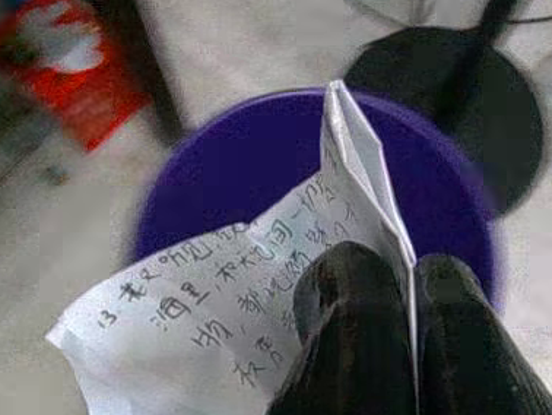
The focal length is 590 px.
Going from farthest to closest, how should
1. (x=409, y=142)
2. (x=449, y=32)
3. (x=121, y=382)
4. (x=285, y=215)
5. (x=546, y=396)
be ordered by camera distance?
(x=449, y=32)
(x=409, y=142)
(x=285, y=215)
(x=121, y=382)
(x=546, y=396)

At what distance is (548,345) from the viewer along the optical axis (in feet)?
2.303

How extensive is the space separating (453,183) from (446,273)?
1.281 ft

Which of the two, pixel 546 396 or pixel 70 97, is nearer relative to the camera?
pixel 546 396

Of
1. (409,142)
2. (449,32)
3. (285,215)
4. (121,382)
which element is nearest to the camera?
(121,382)

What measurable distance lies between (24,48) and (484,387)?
77.2 centimetres

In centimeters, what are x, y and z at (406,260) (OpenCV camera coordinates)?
(2.1, 0.9, 9.3)

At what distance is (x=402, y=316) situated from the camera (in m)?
0.073

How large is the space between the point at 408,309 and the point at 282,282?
0.049 meters

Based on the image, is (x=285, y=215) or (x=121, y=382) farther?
(x=285, y=215)

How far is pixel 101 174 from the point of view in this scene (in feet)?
2.608

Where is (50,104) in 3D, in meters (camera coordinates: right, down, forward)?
(-0.253, -0.115, 0.714)

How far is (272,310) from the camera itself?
0.121 m

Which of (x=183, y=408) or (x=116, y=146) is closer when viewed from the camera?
(x=183, y=408)

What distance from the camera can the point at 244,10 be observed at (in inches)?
33.97

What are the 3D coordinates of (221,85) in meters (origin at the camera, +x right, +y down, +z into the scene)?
(-0.072, -0.163, 0.830)

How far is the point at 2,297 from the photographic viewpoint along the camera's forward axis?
29.20 inches

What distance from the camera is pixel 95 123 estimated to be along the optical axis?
773 mm

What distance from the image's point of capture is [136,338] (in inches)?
4.24

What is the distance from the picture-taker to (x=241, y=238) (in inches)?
5.50

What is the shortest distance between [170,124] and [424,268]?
669 millimetres

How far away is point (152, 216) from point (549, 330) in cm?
52.7

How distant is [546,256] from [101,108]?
1.940 ft
